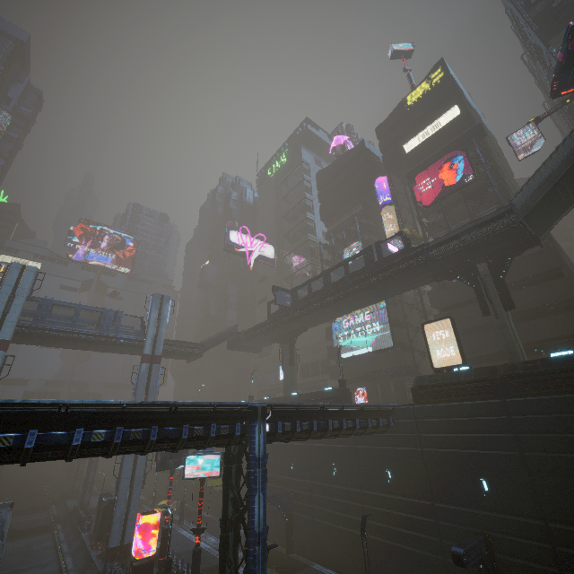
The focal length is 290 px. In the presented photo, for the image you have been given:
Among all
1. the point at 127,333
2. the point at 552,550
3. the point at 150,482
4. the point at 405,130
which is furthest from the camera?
the point at 150,482

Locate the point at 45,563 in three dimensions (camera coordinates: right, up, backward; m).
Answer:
(-24.87, -28.47, -29.53)

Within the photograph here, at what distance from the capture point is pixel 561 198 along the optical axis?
2031cm

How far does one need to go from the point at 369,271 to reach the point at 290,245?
1614 inches

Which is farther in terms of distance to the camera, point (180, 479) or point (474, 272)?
point (180, 479)

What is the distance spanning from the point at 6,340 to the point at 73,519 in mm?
30276

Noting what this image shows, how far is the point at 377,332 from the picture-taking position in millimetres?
37875

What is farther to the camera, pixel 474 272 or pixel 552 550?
pixel 474 272

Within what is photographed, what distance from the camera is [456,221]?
3438cm

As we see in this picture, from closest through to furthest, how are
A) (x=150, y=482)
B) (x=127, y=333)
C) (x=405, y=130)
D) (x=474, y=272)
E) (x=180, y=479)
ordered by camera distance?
(x=474, y=272)
(x=127, y=333)
(x=405, y=130)
(x=180, y=479)
(x=150, y=482)

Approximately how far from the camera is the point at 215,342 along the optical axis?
42500 millimetres

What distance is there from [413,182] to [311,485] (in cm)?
3922

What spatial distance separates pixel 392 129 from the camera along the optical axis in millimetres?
45688

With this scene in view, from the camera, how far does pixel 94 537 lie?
3294cm

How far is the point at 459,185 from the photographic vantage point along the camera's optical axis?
32375 millimetres

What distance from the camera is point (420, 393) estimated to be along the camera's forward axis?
72.6ft

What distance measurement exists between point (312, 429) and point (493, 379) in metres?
12.1

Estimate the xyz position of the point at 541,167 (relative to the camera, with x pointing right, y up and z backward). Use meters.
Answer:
(17.52, 8.25, -19.78)

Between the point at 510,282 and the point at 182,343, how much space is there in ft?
128

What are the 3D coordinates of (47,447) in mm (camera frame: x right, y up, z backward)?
(-8536, -5696, -10211)

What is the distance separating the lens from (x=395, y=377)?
114ft

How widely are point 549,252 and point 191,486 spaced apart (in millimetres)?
56174
